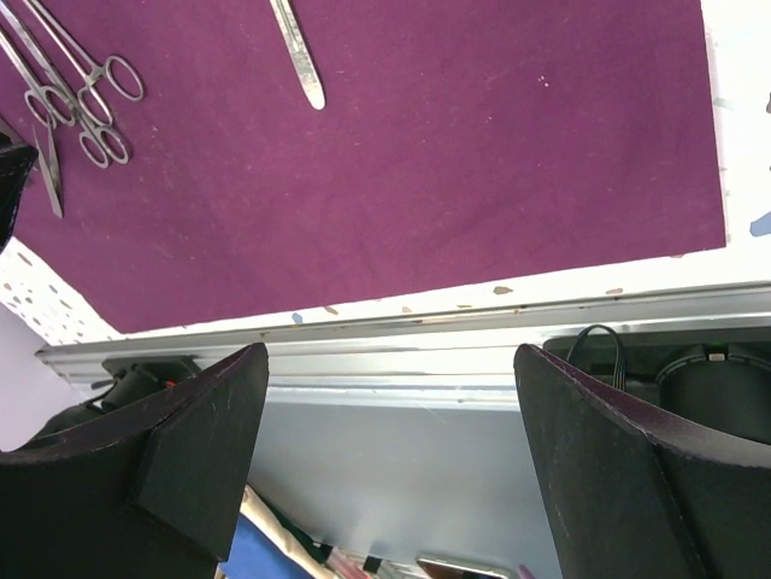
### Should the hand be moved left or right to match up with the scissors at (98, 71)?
left

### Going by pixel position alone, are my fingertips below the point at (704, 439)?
no

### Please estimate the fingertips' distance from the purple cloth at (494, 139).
14.2 cm

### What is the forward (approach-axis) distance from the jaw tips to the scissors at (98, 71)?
22.3 cm

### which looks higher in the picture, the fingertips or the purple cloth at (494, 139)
the purple cloth at (494, 139)

